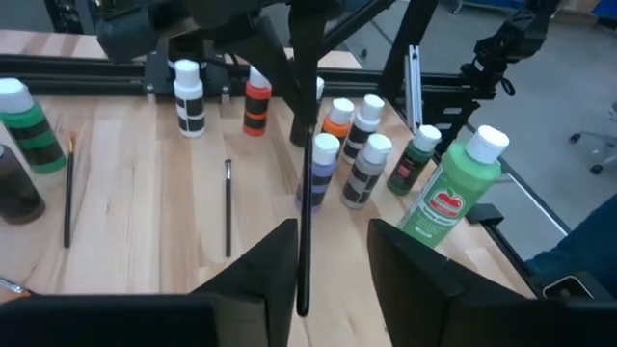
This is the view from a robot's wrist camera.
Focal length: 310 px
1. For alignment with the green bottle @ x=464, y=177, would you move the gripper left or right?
right
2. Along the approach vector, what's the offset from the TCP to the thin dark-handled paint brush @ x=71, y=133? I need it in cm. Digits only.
28.7
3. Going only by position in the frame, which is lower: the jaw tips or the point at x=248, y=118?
The jaw tips.
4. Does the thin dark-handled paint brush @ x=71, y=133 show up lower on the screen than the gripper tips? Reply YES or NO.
NO.
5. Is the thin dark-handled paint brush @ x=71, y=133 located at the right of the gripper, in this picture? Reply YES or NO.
NO.
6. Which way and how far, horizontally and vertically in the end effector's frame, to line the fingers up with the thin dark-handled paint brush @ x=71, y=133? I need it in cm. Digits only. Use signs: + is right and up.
[-31.2, -2.7]
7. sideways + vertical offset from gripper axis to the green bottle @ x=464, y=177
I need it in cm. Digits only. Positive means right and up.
[12.6, -4.0]
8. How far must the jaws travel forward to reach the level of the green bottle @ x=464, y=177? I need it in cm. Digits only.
16.4
